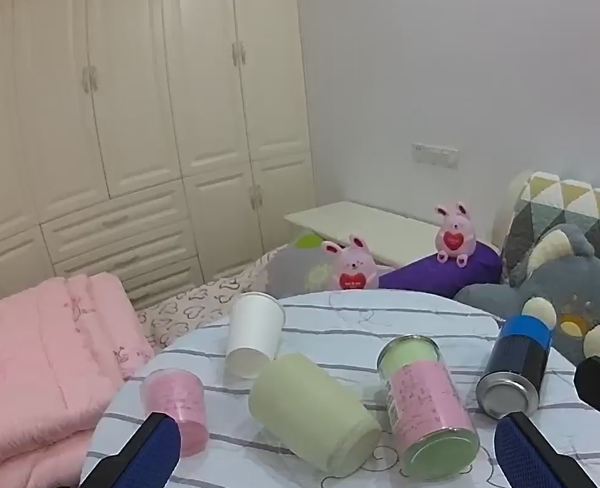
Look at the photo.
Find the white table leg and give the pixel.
Not in view.
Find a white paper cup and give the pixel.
[254, 333]
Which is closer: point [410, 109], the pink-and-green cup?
The pink-and-green cup.
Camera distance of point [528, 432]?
Approximately 79 mm.
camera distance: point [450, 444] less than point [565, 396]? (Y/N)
Y.
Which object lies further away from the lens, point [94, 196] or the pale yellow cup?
Point [94, 196].
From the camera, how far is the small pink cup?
Approximately 318 mm.
